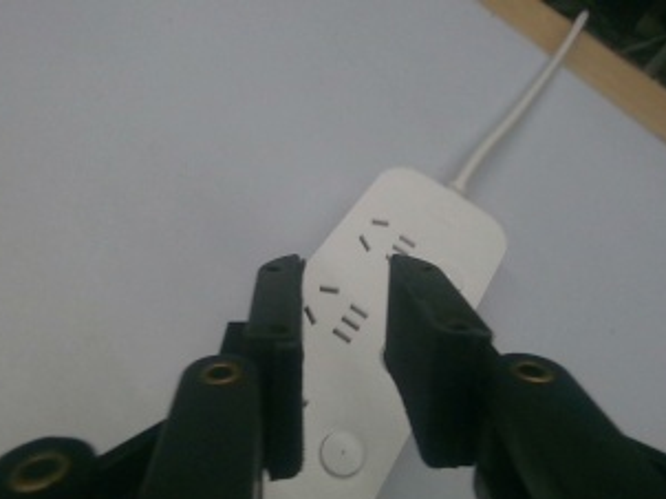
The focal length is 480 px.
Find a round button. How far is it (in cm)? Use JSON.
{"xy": [340, 449], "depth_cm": 15.8}
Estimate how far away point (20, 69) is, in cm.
26.2
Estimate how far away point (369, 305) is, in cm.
18.8
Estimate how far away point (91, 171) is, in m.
0.236
